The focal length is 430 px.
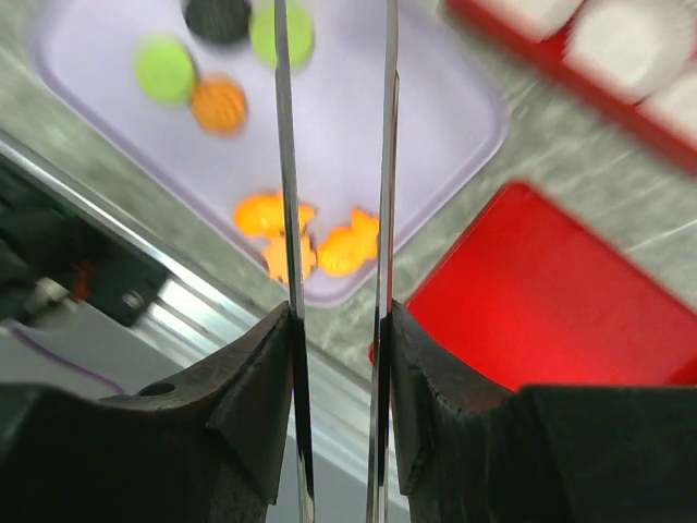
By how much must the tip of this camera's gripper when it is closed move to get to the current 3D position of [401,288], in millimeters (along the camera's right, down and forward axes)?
(43, 6, 215)

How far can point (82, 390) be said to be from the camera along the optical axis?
1.368ft

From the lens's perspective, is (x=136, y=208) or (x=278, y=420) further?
(x=136, y=208)

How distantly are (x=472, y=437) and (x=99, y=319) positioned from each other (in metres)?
0.42

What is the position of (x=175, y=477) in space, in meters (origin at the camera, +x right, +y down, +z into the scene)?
(-0.025, 0.030, 0.058)

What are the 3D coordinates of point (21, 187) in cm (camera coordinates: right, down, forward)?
(-27.5, -5.8, 34.7)

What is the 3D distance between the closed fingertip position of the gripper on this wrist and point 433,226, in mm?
211

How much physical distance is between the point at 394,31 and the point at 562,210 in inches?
7.22

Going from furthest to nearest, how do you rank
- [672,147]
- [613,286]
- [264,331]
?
[613,286], [672,147], [264,331]

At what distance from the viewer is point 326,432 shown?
1.369ft

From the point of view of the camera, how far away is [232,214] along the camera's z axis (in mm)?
349

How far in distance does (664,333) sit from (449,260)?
19.7 cm

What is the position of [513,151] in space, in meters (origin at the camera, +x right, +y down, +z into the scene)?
(0.118, -0.081, 0.321)

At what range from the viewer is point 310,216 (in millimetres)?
337

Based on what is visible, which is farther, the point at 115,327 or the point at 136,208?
the point at 115,327

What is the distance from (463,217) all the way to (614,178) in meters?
0.12

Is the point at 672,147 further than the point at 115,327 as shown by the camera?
No

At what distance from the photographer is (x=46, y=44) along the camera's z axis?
1.025ft

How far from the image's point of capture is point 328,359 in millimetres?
393

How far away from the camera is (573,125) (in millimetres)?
312

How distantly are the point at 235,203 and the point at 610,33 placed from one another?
296 mm

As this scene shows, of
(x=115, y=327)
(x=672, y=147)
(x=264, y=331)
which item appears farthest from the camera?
(x=115, y=327)

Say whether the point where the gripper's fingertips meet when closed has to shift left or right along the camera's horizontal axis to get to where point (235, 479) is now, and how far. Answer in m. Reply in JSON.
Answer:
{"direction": "left", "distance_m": 0.017}

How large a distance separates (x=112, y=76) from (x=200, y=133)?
0.08 meters

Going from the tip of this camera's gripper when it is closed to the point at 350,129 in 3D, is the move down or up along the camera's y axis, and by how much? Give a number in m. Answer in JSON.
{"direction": "up", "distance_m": 0.116}

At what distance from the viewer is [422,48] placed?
299 millimetres

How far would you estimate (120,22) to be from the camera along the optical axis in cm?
30.6
